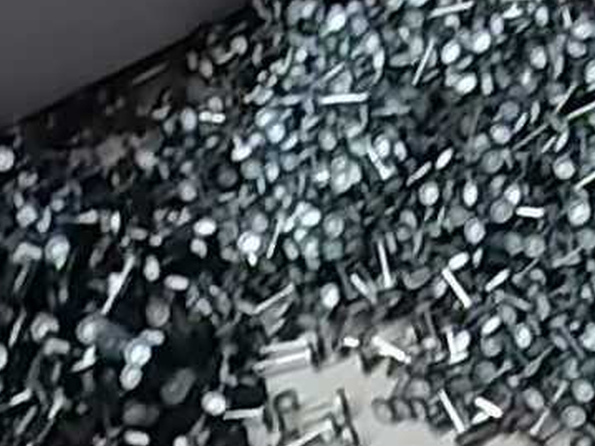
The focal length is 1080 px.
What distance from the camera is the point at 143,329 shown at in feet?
1.45

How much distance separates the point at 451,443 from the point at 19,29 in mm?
372

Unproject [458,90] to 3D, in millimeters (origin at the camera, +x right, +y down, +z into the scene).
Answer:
(72, -59, 481)

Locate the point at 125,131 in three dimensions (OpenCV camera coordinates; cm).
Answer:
(-8.4, -4.5, 57.2)

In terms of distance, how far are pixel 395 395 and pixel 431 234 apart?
71 millimetres

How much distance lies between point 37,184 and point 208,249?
7.7 centimetres

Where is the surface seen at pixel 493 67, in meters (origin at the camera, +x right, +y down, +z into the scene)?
(0.087, -0.069, 0.475)

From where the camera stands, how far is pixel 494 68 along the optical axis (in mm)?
475

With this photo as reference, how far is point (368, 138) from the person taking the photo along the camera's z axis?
0.47 meters

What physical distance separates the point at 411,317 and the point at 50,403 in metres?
0.15

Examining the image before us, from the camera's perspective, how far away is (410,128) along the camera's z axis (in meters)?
0.47

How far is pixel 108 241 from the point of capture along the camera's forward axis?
463 mm

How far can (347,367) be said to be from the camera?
1.489ft

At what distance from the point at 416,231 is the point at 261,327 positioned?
7.9 cm

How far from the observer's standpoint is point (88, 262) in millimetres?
458

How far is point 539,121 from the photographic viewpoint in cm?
45.3

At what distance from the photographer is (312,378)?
0.45 meters
